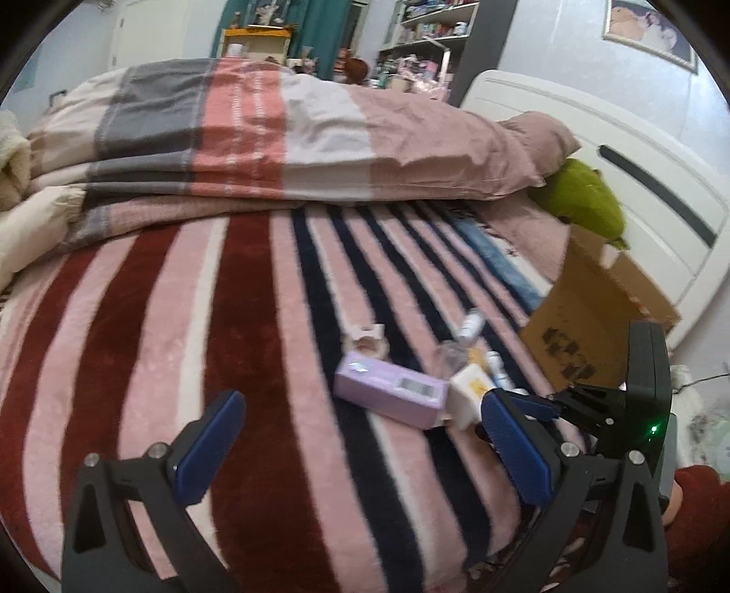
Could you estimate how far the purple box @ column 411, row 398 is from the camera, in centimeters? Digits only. 20.3
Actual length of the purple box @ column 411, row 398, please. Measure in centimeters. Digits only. 8.9
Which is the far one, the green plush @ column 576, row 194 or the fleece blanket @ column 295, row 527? green plush
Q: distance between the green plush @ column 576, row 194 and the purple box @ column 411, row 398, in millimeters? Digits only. 790
